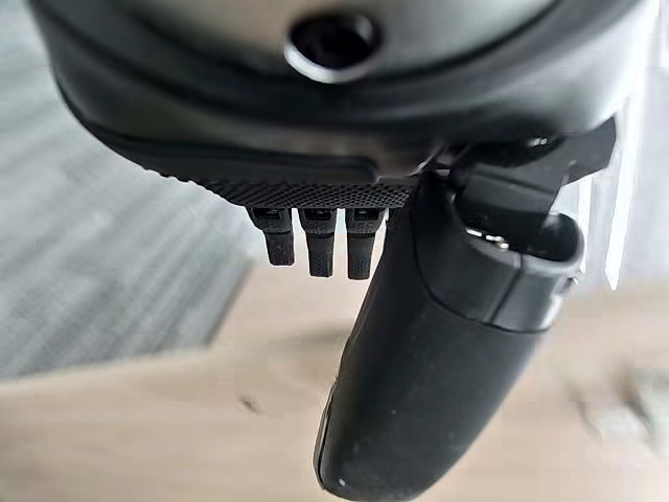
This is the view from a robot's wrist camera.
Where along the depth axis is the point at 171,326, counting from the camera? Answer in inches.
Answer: 30.0
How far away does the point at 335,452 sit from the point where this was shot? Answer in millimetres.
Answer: 72
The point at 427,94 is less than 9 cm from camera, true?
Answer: Yes.
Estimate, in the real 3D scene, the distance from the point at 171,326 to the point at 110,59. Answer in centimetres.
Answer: 83.9
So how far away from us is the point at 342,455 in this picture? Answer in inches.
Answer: 2.8
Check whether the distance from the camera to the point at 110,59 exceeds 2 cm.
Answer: Yes.
